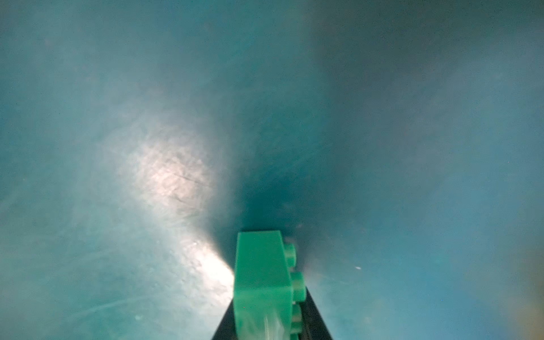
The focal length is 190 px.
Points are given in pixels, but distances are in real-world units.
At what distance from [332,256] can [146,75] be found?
0.356 ft

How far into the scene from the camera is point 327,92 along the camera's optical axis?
0.071 metres

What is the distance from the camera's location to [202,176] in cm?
7.9

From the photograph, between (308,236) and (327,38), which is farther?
(308,236)

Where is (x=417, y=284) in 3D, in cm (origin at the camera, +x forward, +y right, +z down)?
(11.3, 8.9, 5.8)

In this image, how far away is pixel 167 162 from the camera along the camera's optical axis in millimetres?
75

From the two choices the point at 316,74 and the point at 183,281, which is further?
the point at 183,281

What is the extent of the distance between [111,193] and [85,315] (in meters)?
0.075

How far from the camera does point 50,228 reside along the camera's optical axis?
81 millimetres

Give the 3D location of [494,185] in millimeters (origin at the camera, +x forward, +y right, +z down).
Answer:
(93, 110, 2)

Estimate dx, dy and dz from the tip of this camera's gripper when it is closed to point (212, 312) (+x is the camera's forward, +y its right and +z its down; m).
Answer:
(0.013, -0.031, 0.019)

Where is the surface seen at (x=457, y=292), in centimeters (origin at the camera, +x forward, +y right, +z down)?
(11.9, 11.9, 6.6)

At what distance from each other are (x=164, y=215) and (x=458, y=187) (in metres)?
0.138

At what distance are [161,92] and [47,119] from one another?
0.041 meters

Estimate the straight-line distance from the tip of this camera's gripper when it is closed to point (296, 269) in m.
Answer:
0.018

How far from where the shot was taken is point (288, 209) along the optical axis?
8.8cm

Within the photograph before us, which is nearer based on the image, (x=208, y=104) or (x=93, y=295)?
(x=208, y=104)

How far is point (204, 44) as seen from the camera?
0.205ft

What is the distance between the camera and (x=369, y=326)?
12.4cm

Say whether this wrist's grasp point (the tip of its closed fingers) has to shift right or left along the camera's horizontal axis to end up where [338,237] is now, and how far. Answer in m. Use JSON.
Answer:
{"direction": "right", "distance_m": 0.036}

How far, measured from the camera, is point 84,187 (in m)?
0.076

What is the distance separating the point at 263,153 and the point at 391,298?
0.115 m

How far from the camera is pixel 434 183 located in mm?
89

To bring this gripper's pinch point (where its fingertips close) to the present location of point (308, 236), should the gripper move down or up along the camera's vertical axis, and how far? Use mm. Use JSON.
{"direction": "up", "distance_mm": 25}

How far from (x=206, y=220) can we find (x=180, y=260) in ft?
0.082
